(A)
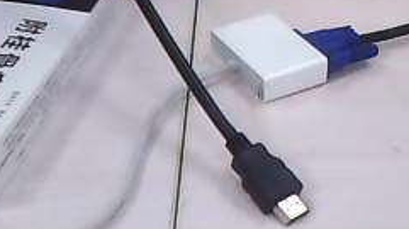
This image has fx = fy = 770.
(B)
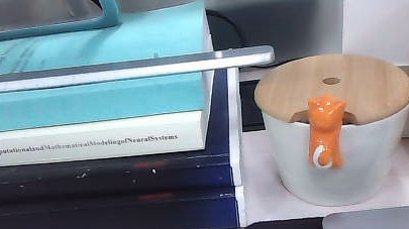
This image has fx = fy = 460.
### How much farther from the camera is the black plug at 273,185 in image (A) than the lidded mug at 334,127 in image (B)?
1.9 inches

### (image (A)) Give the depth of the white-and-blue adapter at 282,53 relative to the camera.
15.7 inches

